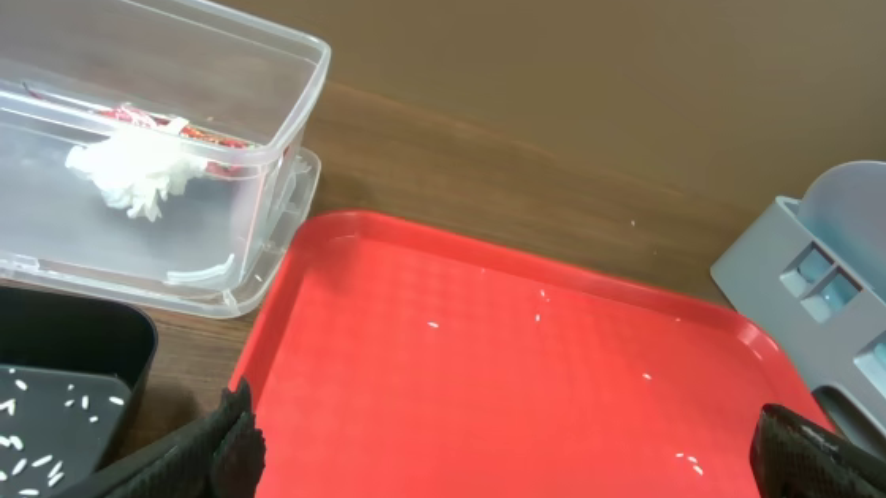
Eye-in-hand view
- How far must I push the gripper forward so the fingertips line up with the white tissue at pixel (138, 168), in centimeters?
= 15.6
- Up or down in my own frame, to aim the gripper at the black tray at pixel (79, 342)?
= down
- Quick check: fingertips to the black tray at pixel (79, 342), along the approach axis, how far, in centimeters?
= 11.4
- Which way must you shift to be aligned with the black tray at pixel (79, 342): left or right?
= left
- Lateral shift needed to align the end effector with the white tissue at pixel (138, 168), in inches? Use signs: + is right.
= -6.7
